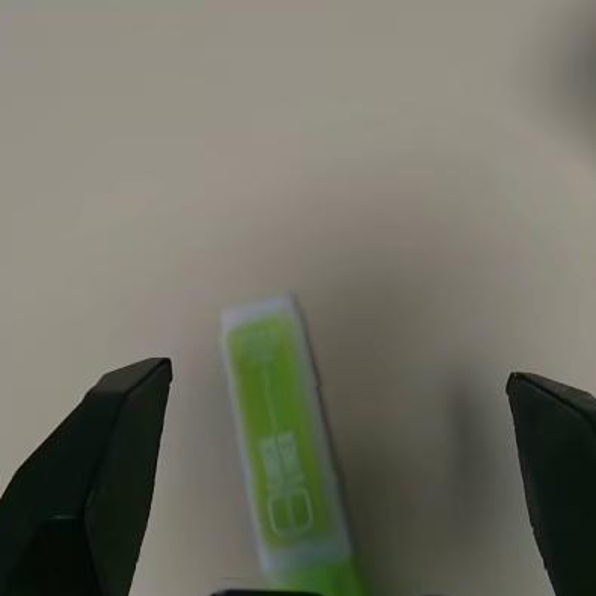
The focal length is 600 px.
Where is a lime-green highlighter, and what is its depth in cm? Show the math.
Position in the image: (304, 542)
Edge pixels: (244, 473), (331, 454)
Span in pixels = √((331 − 244)² + (473 − 454)²) = 89 px
True span ≈ 2.5 cm
Depth = focal length × true span ÷ span in pixels = 600 × 2.5 ÷ 89 = 16.9 cm
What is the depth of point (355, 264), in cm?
18.1
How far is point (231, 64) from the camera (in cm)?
20.2
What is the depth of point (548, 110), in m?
0.174
